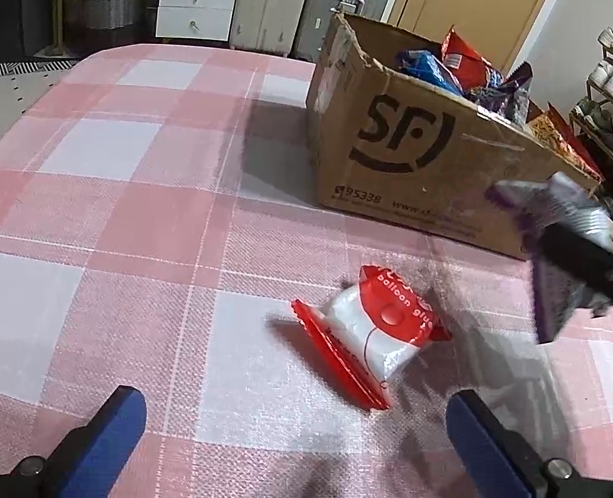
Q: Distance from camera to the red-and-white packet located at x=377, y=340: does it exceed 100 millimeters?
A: Yes.
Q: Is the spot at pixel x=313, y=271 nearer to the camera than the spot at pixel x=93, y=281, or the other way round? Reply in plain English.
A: It's the spot at pixel x=93, y=281.
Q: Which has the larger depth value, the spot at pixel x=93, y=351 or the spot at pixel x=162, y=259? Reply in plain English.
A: The spot at pixel x=162, y=259 is further.
